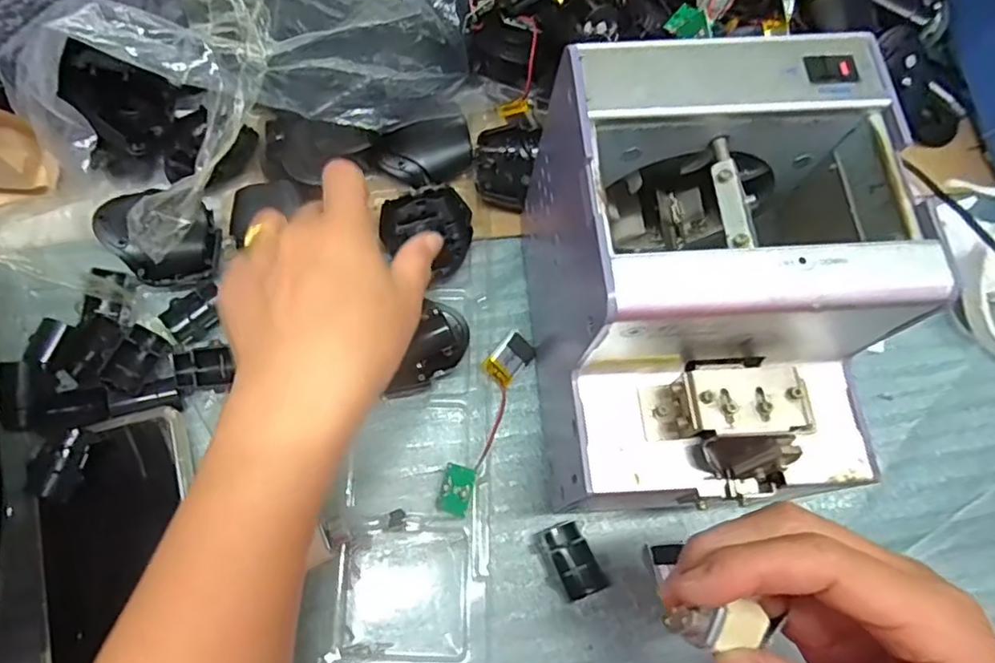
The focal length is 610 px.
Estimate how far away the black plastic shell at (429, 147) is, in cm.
38.3
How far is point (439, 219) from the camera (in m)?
0.361
